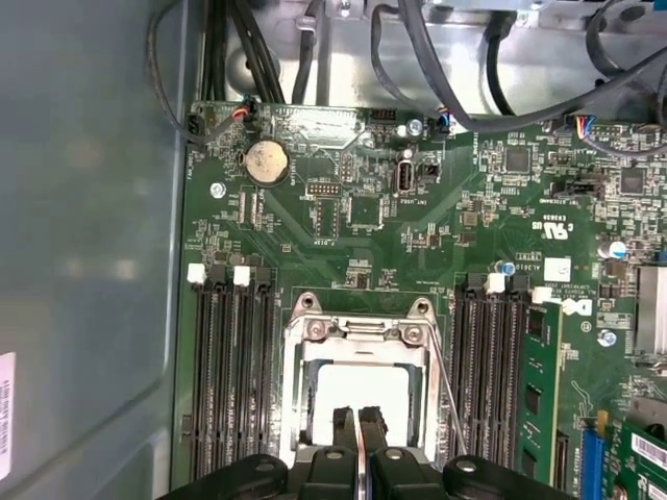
Guess how far the socket at pixel <362, 333> is from the lens.
=> 19.5 centimetres
How far does the cpu at pixel <360, 391> lie from the point of view of this shot?
=> 19.2 centimetres
Measure point <83, 381> to the socket at pixel <362, 333>, straight line.
=> 11.4 centimetres
Q: distance between the cpu at pixel <360, 391> and point <482, 407>?
=> 6.1 centimetres
What's the depth to point <83, 381>?
=> 12.8 centimetres
